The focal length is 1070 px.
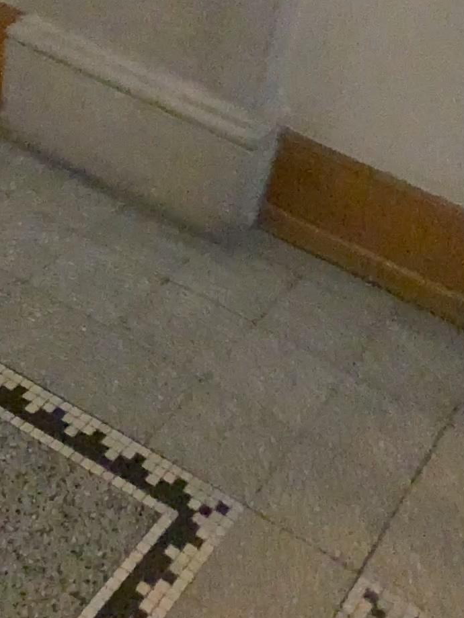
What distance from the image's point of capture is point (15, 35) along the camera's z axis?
7.39 feet

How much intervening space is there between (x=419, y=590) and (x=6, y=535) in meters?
0.64

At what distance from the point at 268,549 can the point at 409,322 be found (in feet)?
2.24

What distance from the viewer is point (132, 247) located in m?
2.17

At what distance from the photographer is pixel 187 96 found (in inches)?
82.3

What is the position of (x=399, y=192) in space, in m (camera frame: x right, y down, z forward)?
(0.33, -0.23, 2.13)

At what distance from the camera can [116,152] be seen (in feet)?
7.31

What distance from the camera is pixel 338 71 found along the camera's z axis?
2.07 meters

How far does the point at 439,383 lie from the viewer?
2.04 m

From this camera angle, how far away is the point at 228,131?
2101 millimetres

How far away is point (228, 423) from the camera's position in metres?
1.84

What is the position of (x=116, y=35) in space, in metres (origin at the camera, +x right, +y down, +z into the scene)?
(-0.23, -0.55, 2.12)

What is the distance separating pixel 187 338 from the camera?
6.55ft

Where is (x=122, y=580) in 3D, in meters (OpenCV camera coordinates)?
(-0.16, 0.40, 1.56)
